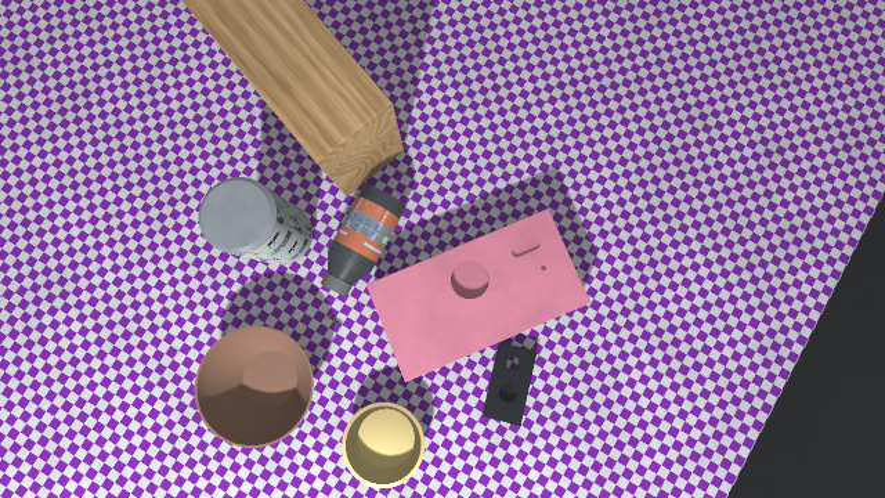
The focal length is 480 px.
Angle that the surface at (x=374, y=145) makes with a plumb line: 0°
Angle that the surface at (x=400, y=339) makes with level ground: 0°
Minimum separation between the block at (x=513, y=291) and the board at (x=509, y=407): 5 mm
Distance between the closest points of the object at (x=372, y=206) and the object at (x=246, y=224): 26 mm
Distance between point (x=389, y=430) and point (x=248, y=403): 148 mm
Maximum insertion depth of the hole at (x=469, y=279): 9 mm
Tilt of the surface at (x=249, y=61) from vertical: 90°
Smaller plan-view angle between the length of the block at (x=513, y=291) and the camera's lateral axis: 23°
